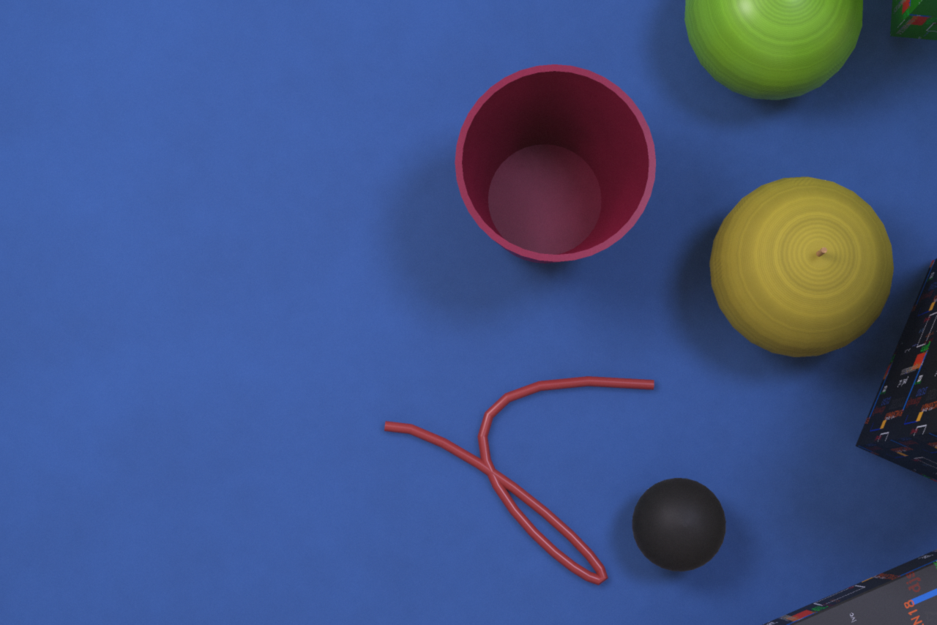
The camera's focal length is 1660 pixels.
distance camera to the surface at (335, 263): 79.6 cm
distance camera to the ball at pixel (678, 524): 74.0 cm
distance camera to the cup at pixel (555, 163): 79.9 cm
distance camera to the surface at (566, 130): 77.9 cm
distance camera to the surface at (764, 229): 73.0 cm
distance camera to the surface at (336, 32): 81.0 cm
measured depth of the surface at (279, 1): 81.2 cm
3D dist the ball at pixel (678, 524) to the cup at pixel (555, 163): 18.4 cm
